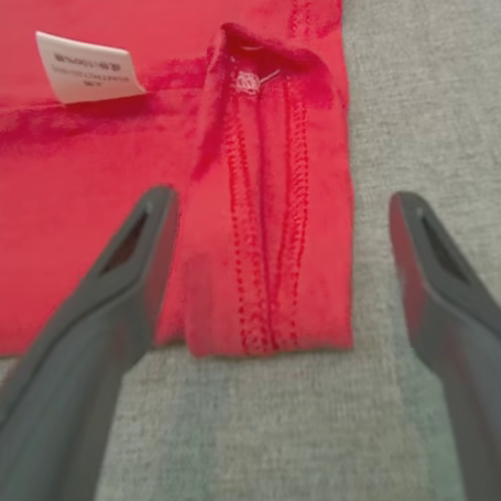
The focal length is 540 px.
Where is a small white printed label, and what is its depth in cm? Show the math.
Pixel: (88, 68)
Opposite edges: (44, 69), (131, 59)
Size in pixels = sqrt((131 - 44)^2 + (69 - 59)^2) = 88 px
Real size: about 2.8 cm
Distance = focal length * real size / size in pixels = 540 * 2.8 / 88 = 17.2 cm
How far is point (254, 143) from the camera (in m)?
0.155
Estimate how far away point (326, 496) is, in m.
0.105
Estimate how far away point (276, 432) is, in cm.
11.3
